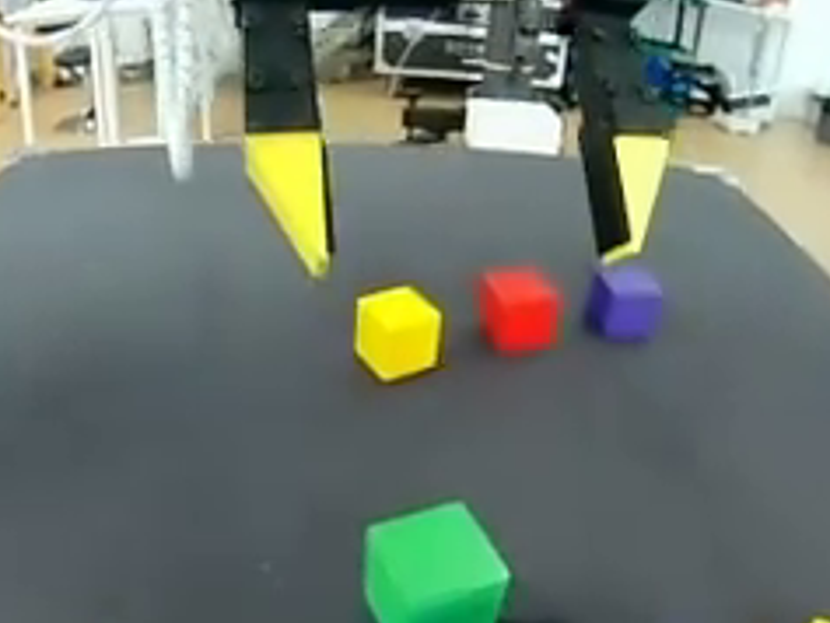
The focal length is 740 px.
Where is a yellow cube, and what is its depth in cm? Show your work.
Pixel: (400, 330)
Endpoints: (397, 288), (397, 379)
Size in pixels = 379 - 288 = 91 px
Actual size ≈ 4.4 cm
Distance = focal length · actual size / size in pixels = 740 · 4.4 / 91 = 35.8 cm
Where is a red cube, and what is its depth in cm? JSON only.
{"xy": [516, 295], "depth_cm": 37.2}
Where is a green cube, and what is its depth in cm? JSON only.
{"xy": [439, 579], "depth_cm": 18.7}
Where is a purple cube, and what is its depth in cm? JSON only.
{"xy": [625, 295], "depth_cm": 38.8}
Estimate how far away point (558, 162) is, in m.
0.635
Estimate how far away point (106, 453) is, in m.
0.299
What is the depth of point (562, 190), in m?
0.579
